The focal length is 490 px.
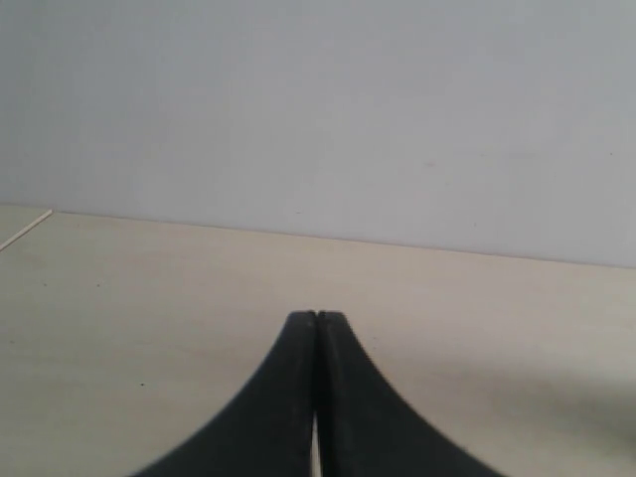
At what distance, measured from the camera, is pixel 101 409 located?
383mm

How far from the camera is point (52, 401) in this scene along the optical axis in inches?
15.19

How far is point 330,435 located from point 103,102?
0.644m

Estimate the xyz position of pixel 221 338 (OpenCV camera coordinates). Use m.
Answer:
(-0.092, 0.118, 0.473)

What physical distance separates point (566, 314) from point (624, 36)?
0.325 meters

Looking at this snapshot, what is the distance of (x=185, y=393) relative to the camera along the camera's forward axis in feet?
1.328

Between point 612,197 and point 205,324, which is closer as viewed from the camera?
point 205,324

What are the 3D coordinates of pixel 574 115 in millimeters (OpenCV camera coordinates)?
(318, -124, 608)

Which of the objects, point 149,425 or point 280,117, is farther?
point 280,117

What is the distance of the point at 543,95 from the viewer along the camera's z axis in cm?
59.9

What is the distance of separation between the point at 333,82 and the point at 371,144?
0.093 metres

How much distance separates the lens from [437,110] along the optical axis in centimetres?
61.4

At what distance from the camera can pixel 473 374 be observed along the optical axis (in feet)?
1.495

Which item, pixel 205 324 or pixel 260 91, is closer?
pixel 205 324

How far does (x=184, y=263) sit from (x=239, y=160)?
6.19 inches

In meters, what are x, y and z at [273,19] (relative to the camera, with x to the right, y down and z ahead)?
(-0.050, -0.230, 0.575)

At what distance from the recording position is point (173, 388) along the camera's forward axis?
0.408 metres

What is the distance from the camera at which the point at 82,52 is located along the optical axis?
23.76 inches

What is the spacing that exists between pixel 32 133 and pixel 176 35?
24.5 cm

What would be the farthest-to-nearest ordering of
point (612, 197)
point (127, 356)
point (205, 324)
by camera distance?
1. point (612, 197)
2. point (205, 324)
3. point (127, 356)

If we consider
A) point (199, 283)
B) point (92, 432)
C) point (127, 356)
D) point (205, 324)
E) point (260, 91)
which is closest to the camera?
point (92, 432)

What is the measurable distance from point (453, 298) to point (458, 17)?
1.064 feet

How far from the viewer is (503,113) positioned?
2.006 ft
